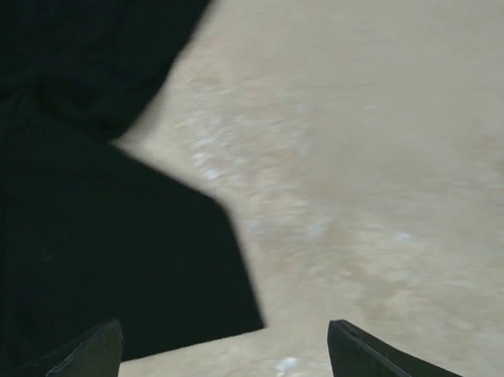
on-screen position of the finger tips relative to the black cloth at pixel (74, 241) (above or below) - below
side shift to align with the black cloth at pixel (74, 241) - 4.5 in to the left
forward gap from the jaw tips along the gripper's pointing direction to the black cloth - 6.0 in
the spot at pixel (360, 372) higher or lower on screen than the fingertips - lower
